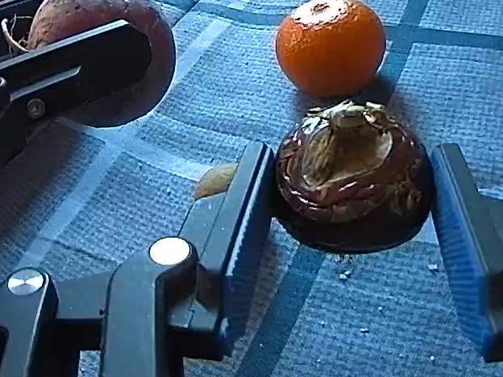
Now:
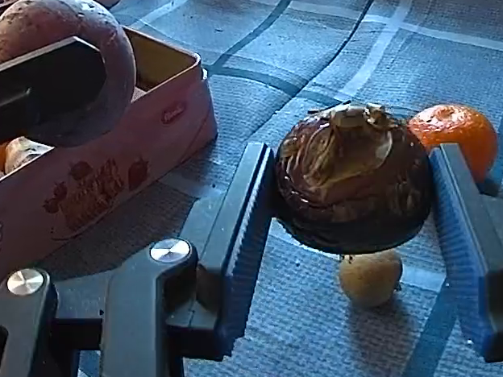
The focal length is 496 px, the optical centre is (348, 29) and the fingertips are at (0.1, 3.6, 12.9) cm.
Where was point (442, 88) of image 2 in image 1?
out of view
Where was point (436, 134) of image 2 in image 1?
[305, 32]
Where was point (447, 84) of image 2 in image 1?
out of view
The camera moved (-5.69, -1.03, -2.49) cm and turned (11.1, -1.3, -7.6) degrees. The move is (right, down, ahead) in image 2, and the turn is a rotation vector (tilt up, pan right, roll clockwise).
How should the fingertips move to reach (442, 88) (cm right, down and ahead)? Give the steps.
Match in image 1: out of view, so can't triangulate
Estimated depth: about 31.2 cm
Right of the camera = (x - centre x) * depth / focal length = (442 - 348) * 31.2 / 496 = 5.9 cm
Down from the camera = (y - centre y) * depth / focal length = (88 - 29) * 31.2 / 496 = 3.7 cm
Offset = (right, down, depth) - fingertips = (5.9, 3.7, 31.2) - (0.1, 3.6, 12.9) = (5.8, 0.1, 18.3) cm
Between the fingers? no
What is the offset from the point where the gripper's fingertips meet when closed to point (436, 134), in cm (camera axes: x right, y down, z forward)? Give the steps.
Match in image 1: (305, 32)
Lens distortion: small
With the camera's turn undone = (305, 32) rotated by (-11.1, 1.3, 7.6) degrees = (309, 124)
Shift in x = 309 - 436 = -127 px
Pixels from centre = 309 - 348 = -39 px
Depth = (focal length * move right - pixels from centre * move ahead) / shift = (496 * (-5.69) - (-39) * (-2.49)) / (-127) = (-2822.24 - 97.11) / (-127) = -2919.35 / (-127) = 23.0 cm
Right of the camera: about 4.2 cm
Down from the camera: about 5.0 cm
Offset = (right, down, depth) - fingertips = (4.2, 5.0, 23.0) - (0.1, 3.6, 12.9) = (4.1, 1.4, 10.1) cm
Between the fingers? no
